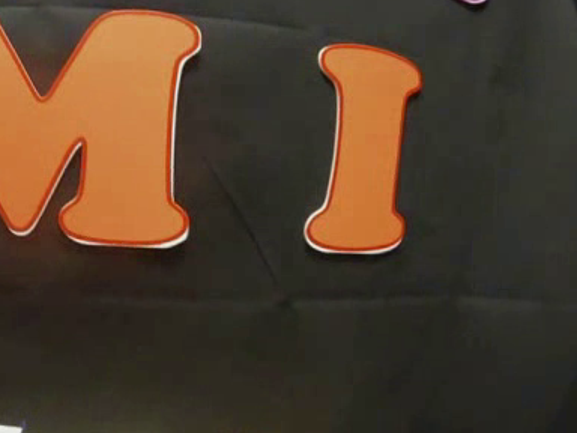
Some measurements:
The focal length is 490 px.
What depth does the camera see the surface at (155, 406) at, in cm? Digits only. 58.3
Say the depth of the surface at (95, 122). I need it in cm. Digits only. 47.8
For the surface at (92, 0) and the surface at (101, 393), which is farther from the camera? surface at (101, 393)
